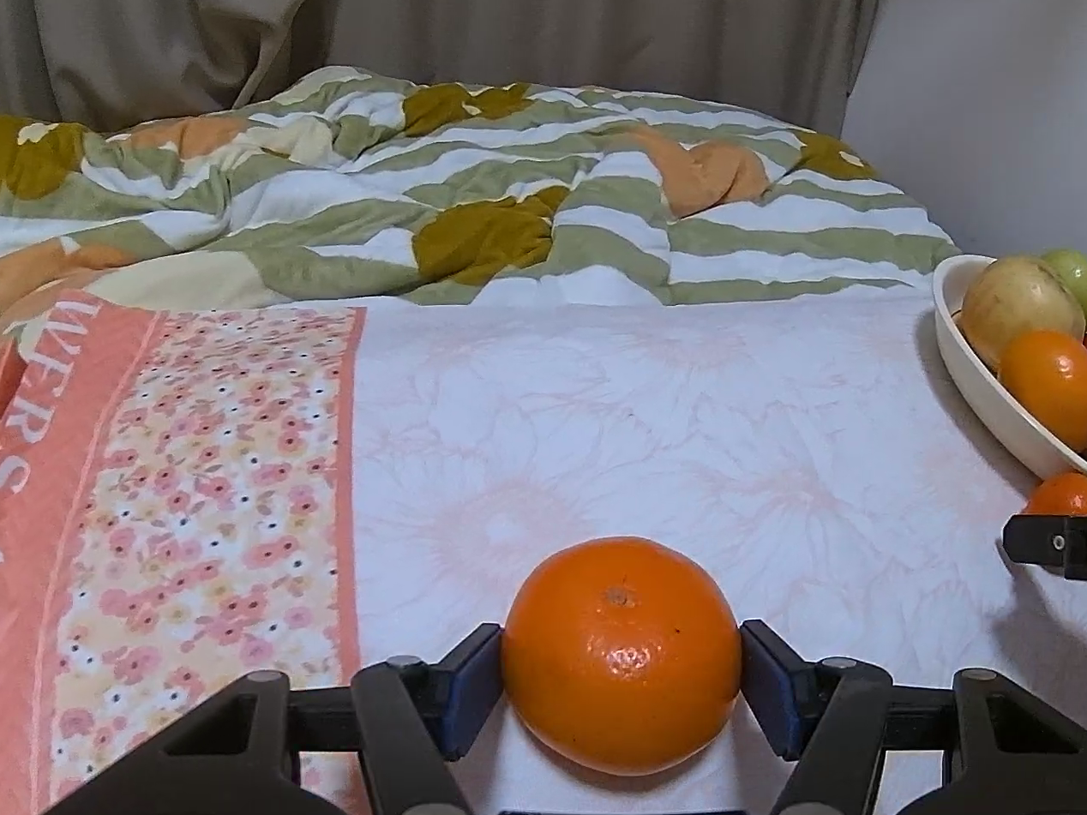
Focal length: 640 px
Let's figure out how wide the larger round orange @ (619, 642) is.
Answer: 2.1 in, roughly.
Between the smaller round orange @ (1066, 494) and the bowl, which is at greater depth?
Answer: the bowl
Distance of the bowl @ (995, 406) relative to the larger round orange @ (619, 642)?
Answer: Approximately 8.4 in.
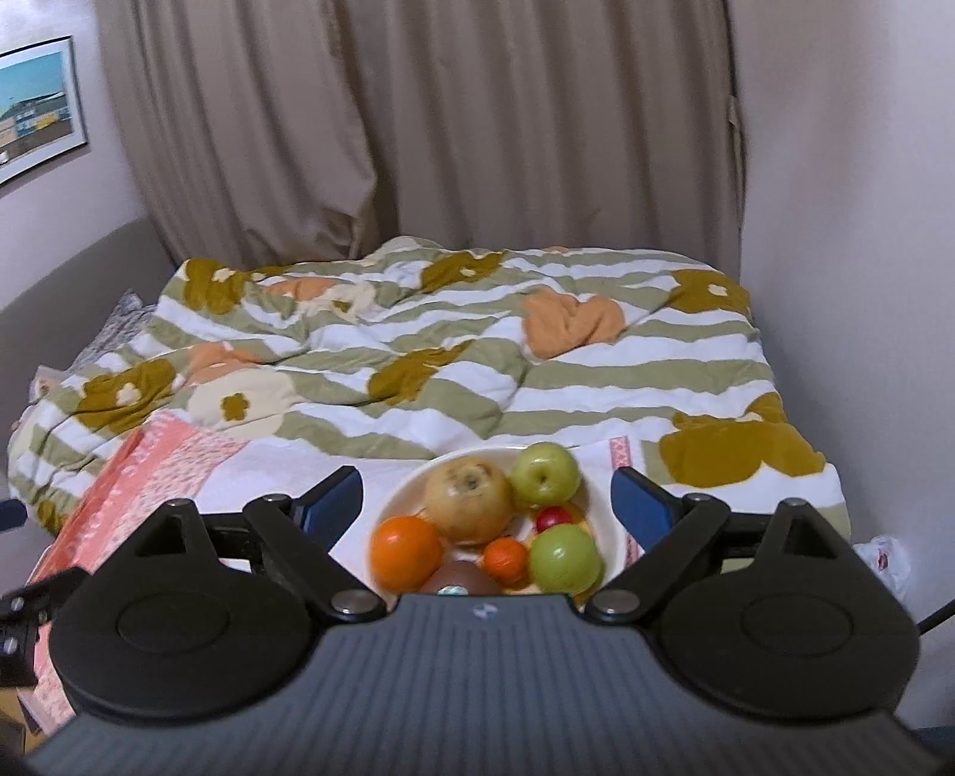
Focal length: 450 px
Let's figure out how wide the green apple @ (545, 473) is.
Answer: 2.1 in, roughly.
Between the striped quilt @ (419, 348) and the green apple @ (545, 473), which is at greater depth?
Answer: the striped quilt
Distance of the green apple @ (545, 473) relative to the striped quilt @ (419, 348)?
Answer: Approximately 25.6 in.
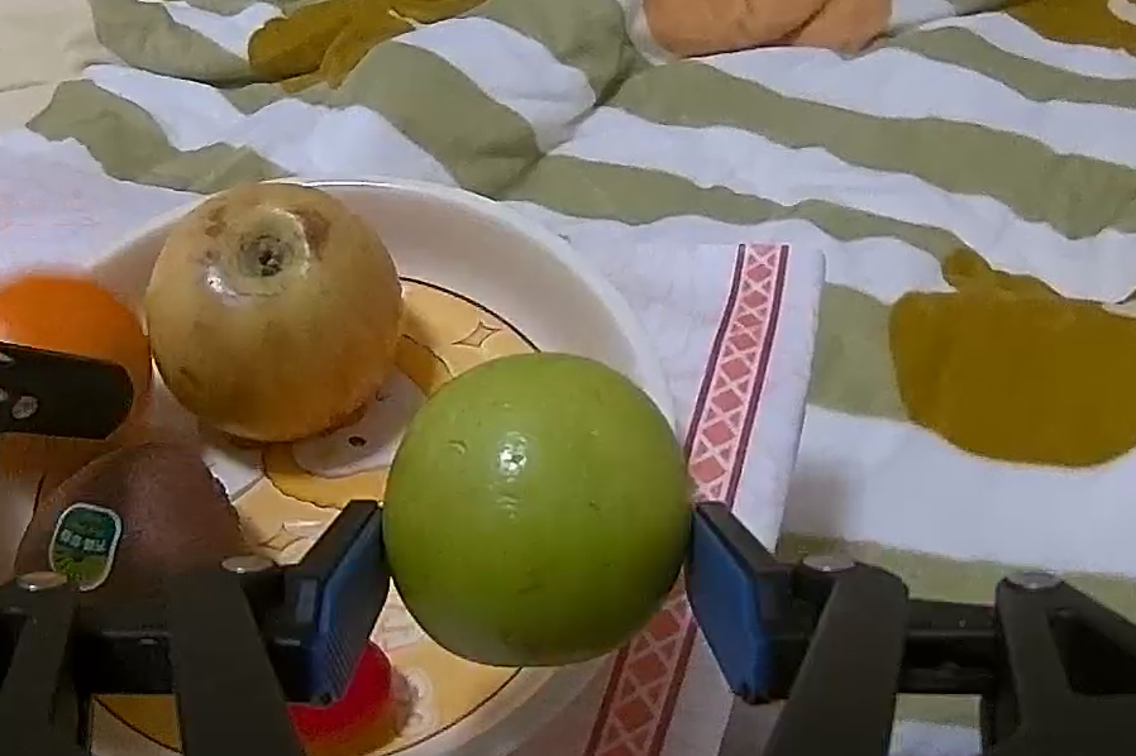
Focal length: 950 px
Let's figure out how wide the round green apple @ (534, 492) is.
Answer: 1.7 in, roughly.
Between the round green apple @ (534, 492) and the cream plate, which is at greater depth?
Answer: the cream plate
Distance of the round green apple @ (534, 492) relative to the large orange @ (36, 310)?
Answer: Approximately 6.6 in.
